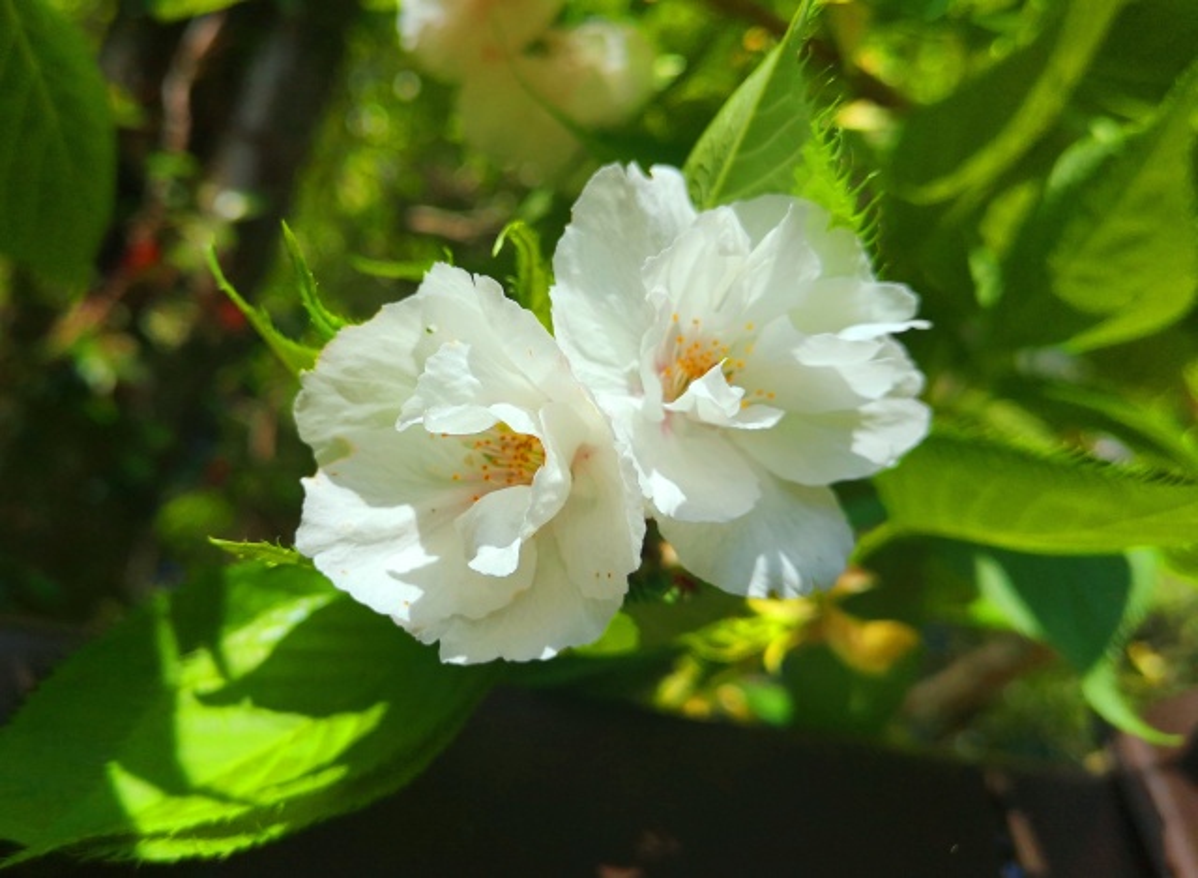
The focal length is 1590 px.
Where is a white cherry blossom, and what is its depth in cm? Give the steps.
Pixel: (738, 369)
Opposite edges: (629, 167), (843, 564)
Apparent span = √((843 − 629)² + (564 − 167)²) = 451 px
Actual span ≈ 4.7 cm
Distance = focal length × actual span ÷ apparent span = 1590 × 4.7 ÷ 451 = 16.6 cm
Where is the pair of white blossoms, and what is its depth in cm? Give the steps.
Pixel: (611, 420)
Opposite edges: (296, 538), (914, 307)
Apparent span = √((914 − 296)² + (538 − 307)²) = 660 px
Actual span ≈ 6.8 cm
Distance = focal length × actual span ÷ apparent span = 1590 × 6.8 ÷ 660 = 16.4 cm
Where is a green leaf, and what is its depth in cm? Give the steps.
Pixel: (1077, 616)
Opposite edges: (1000, 551), (1178, 742)
Apparent span = √((1178 − 1000)² + (742 − 551)²) = 261 px
Actual span ≈ 3.4 cm
Distance = focal length × actual span ÷ apparent span = 1590 × 3.4 ÷ 261 = 20.7 cm
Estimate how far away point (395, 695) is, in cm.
18.6
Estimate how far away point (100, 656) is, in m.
0.184
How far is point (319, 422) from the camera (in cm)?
16.4
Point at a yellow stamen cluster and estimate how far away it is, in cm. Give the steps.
Pixel: (500, 459)
Opposite edges: (453, 474), (543, 448)
Apparent span = √((543 − 453)² + (474 − 448)²) = 94 px
Actual span ≈ 1.0 cm
Distance = focal length × actual span ÷ apparent span = 1590 × 1.0 ÷ 94 = 16.9 cm
